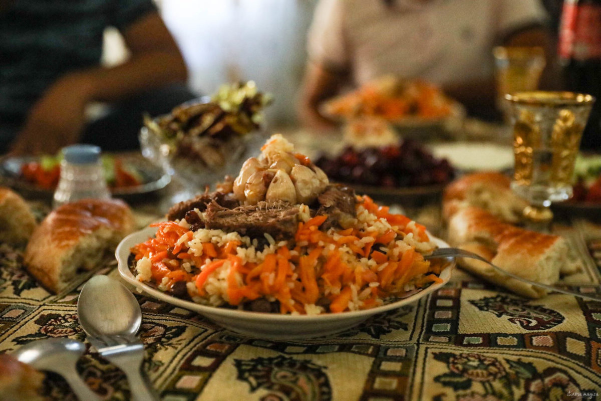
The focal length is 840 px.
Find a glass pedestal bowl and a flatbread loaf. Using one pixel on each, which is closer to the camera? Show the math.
Glass pedestal bowl: at (199, 159), depth ≈ 89.5 cm
Flatbread loaf: at (510, 251), depth ≈ 73.4 cm
Depths: 73.4 < 89.5
Answer: flatbread loaf
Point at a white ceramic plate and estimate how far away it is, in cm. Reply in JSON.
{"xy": [261, 319], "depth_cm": 59.5}
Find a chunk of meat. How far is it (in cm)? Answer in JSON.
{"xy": [254, 219], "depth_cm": 63.7}
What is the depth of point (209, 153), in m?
0.894
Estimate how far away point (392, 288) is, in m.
0.646
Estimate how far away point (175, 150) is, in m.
0.889
